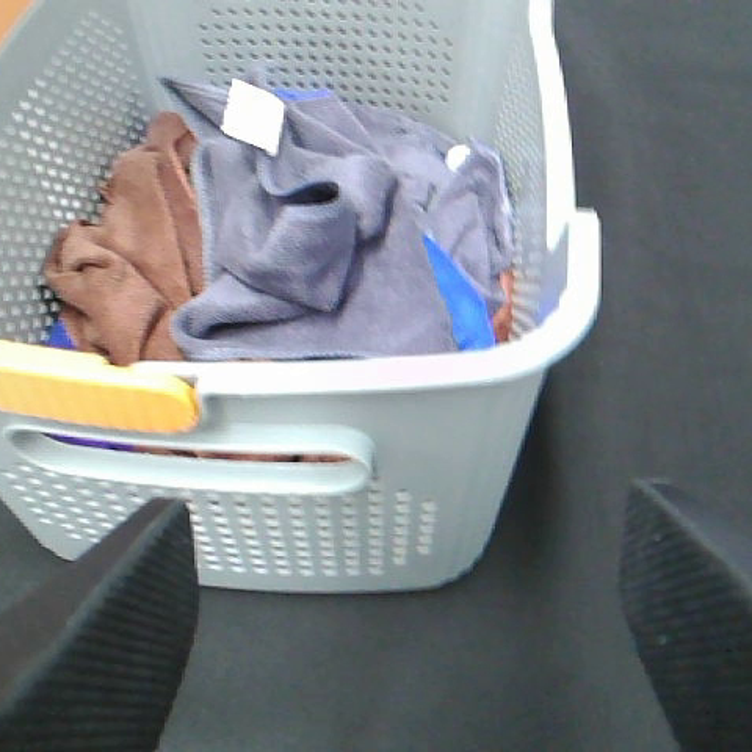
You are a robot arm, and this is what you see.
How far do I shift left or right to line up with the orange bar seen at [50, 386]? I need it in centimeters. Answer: left by 9.8
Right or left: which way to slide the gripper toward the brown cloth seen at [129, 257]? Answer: left
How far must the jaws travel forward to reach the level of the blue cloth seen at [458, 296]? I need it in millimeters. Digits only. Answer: 305
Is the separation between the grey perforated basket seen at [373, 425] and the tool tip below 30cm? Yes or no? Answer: Yes
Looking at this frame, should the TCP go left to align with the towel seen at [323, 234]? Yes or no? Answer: Yes
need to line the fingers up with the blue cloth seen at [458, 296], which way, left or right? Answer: right
